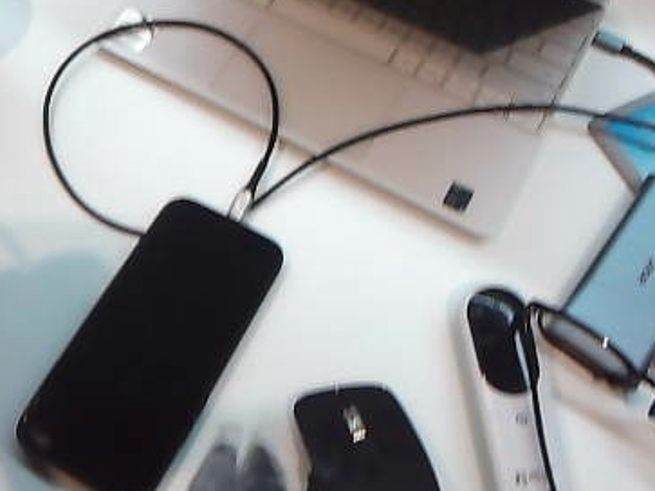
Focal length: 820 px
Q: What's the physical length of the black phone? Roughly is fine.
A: 16 cm
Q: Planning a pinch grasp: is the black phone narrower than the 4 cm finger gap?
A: No
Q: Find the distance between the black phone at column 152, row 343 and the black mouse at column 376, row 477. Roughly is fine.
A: 14 cm
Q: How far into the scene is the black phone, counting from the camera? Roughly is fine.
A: 45 cm
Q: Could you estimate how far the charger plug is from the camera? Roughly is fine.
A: 50 cm
